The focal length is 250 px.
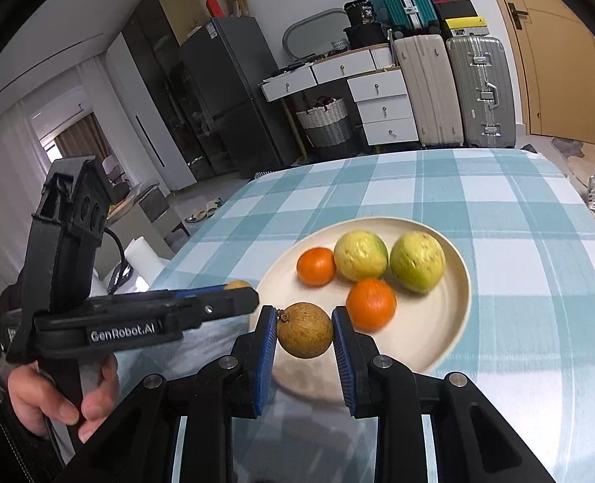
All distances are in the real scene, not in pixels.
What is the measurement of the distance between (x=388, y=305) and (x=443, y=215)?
16.6 centimetres

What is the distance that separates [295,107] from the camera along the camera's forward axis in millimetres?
1857

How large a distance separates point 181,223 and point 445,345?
1855 mm

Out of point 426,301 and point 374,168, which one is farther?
point 374,168

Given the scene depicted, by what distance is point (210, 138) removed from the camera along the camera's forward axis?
2350 mm

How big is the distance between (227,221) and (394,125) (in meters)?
1.389

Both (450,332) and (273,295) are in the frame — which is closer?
(450,332)

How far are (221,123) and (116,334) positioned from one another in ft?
7.478

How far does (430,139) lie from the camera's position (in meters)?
1.337

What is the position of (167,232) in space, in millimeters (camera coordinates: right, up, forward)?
(-899, 70, 1591)

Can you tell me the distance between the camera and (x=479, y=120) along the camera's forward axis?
106.5 cm

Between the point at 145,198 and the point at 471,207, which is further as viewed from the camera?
the point at 145,198

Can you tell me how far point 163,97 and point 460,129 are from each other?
9.226 ft

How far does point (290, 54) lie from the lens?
1.715 m

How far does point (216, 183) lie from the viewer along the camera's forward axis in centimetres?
266.3

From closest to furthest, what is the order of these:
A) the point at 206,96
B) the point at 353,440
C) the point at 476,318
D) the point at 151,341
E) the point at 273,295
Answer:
the point at 151,341
the point at 353,440
the point at 476,318
the point at 273,295
the point at 206,96

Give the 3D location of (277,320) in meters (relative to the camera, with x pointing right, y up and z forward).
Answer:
(-0.009, -0.035, 0.110)

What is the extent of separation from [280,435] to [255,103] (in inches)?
79.32

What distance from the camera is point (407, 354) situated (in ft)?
0.534

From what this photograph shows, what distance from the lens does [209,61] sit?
157.9 cm

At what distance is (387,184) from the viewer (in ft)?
1.237

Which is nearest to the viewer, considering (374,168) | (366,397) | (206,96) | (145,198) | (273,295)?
(366,397)

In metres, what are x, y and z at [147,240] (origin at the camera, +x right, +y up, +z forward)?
(-0.759, 0.016, 1.112)
